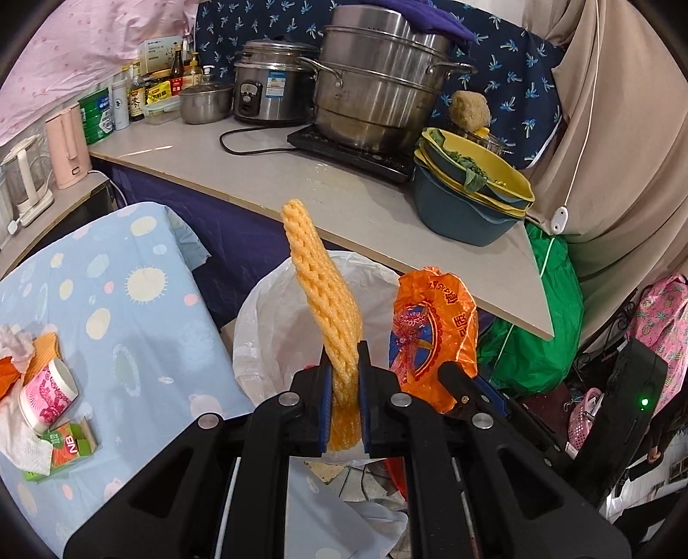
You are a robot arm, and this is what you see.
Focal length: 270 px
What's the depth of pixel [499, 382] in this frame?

Looks like 0.563 m.

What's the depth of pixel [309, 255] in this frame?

Looks like 0.110 m.

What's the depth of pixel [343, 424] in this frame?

Looks like 0.098 m.

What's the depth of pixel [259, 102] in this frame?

Looks like 0.567 m.

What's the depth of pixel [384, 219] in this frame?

Looks like 0.434 m.

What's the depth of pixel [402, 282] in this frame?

Looks like 0.249 m.

